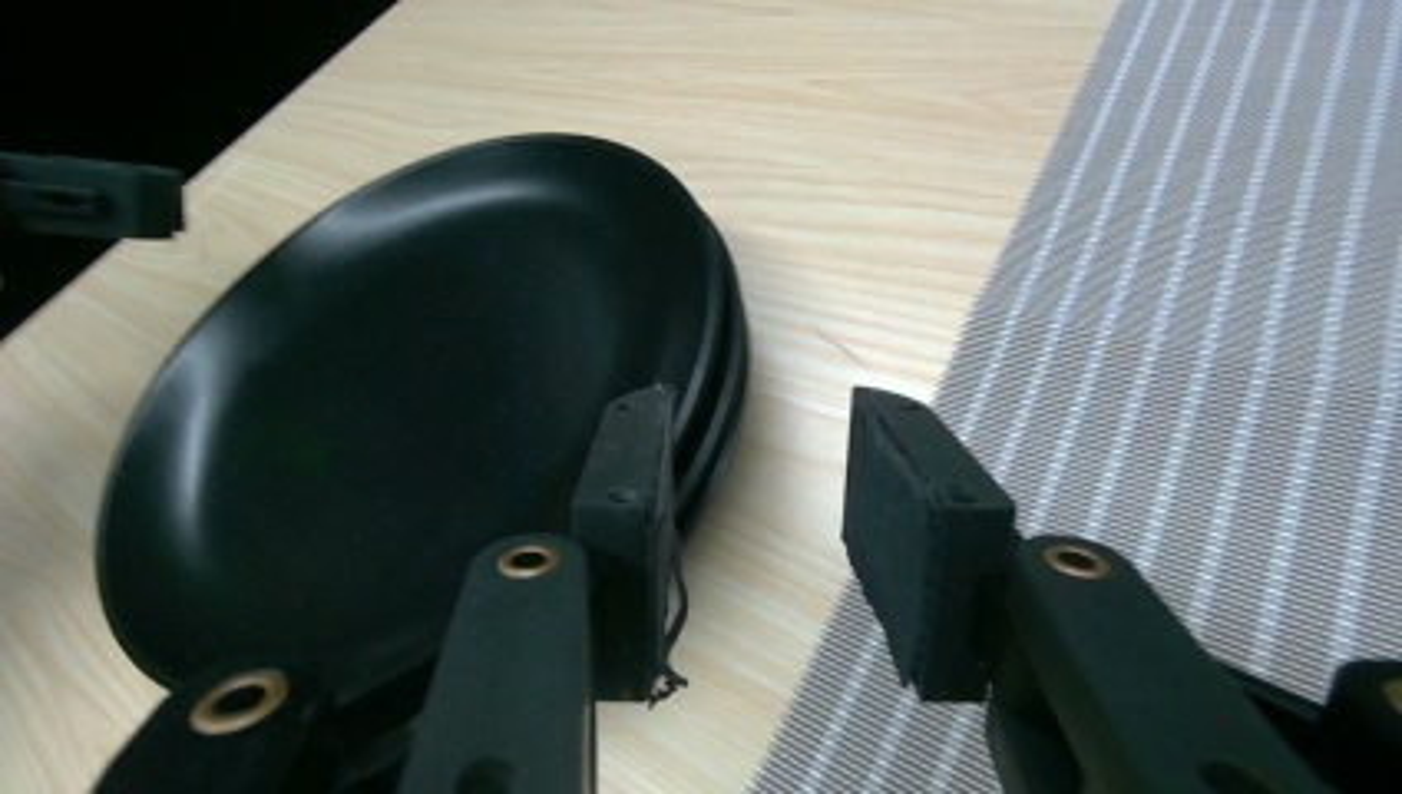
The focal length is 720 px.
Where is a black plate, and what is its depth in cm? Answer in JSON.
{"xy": [378, 398], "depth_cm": 26.6}
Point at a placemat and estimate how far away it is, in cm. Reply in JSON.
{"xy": [1172, 388], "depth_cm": 19.7}
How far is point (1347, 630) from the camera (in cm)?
15.5
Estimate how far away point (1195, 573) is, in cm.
17.0
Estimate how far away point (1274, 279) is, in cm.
20.7
